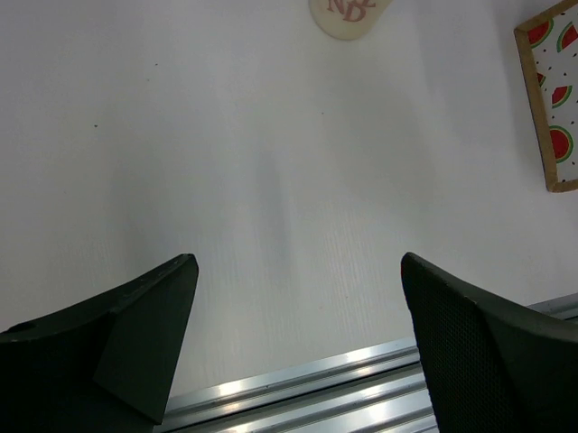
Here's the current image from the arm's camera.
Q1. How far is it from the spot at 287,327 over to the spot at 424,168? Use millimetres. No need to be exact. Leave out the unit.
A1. 236

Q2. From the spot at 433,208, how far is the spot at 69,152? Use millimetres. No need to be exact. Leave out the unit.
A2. 379

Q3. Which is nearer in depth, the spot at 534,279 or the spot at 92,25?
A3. spot at 92,25

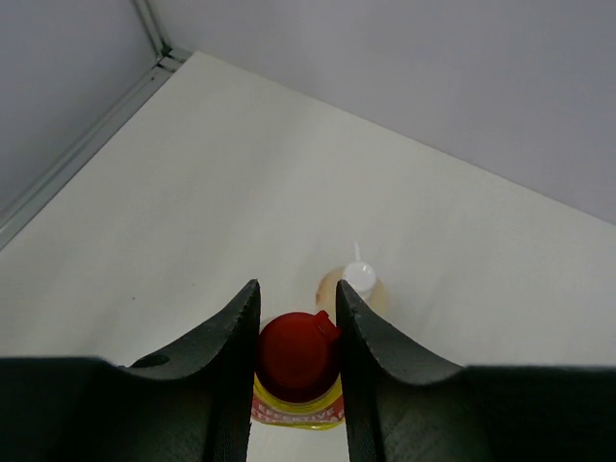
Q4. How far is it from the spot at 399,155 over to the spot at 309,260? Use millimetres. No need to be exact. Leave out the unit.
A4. 234

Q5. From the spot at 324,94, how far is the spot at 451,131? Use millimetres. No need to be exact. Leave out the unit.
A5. 220

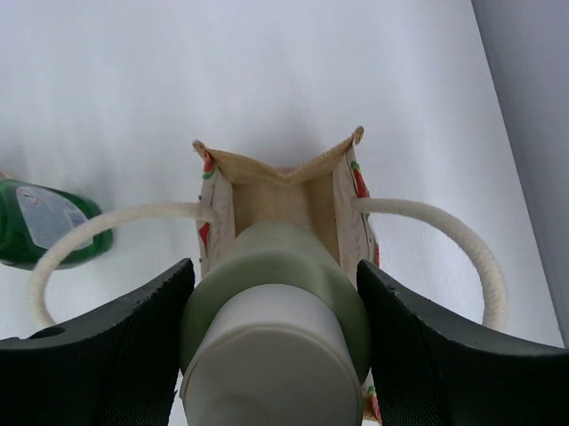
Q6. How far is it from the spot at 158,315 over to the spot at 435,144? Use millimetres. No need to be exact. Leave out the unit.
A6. 397

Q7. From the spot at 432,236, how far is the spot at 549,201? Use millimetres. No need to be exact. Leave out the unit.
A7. 143

